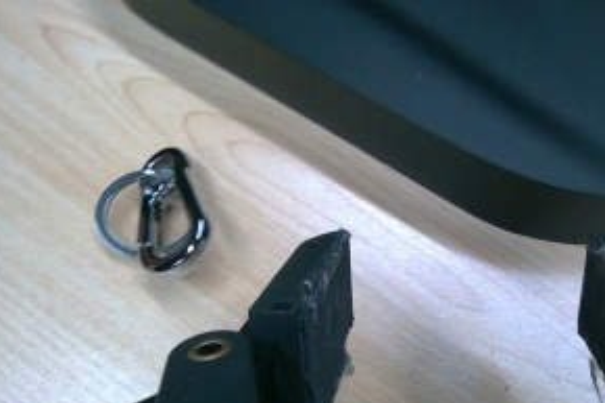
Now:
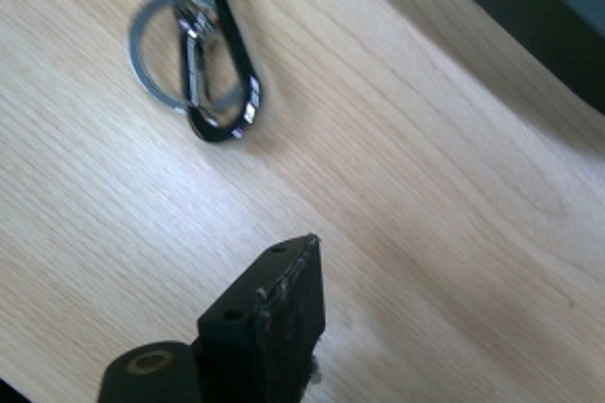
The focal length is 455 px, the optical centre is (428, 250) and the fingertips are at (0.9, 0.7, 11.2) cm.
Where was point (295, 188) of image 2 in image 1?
[234, 313]
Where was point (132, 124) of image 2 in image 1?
[86, 275]
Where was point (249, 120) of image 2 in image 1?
[191, 249]
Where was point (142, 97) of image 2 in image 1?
[100, 251]
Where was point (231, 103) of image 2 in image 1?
[178, 243]
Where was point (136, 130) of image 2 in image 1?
[89, 279]
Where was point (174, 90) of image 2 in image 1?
[130, 243]
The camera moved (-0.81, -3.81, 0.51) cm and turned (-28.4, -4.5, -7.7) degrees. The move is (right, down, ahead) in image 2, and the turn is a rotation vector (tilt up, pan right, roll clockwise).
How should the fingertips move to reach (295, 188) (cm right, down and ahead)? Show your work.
Same point in image 1: (234, 313)
Lens distortion: small
Without the rotation = (234, 313) rotated by (28.4, 4.5, 7.7) degrees = (272, 56)
Parallax in y = 56 - 188 = -132 px
Pixels from centre = 56 - 250 = -194 px
Depth = (focal length * move down - pixels from centre * move ahead) / parallax = (455 * (-3.81) - (-194) * 0.51) / (-132) = (-1733.55 - (-98.94)) / (-132) = -1634.61 / (-132) = 12.4 cm
Right of the camera = (x - centre x) * depth / focal length = (295 - 428) * 12.4 / 455 = -3.6 cm
Down from the camera = (y - centre y) * depth / focal length = (188 - 250) * 12.4 / 455 = -1.7 cm
From the fingertips = (right, down, depth) - fingertips = (-3.6, -1.7, 12.4) - (0.9, 0.7, 11.2) = (-4.5, -2.4, 1.2) cm
Would the fingertips close on that exact spot? no
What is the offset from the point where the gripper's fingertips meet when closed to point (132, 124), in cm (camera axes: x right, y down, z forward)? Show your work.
Same point in image 1: (86, 275)
Lens distortion: small
Without the rotation = (86, 275) rotated by (28.4, 4.5, 7.7) degrees = (116, -9)
Parallax in y = -9 - 124 = -133 px
Pixels from centre = -9 - 250 = -259 px
Depth = (focal length * move down - pixels from centre * move ahead) / parallax = (455 * (-3.81) - (-259) * 0.51) / (-133) = (-1733.55 - (-132.09)) / (-133) = -1601.46 / (-133) = 12.0 cm
Right of the camera = (x - centre x) * depth / focal length = (132 - 428) * 12.0 / 455 = -7.8 cm
Down from the camera = (y - centre y) * depth / focal length = (124 - 250) * 12.0 / 455 = -3.3 cm
From the fingertips = (right, down, depth) - fingertips = (-7.8, -3.3, 12.0) - (0.9, 0.7, 11.2) = (-8.7, -4.0, 0.8) cm
Would the fingertips close on that exact spot? no
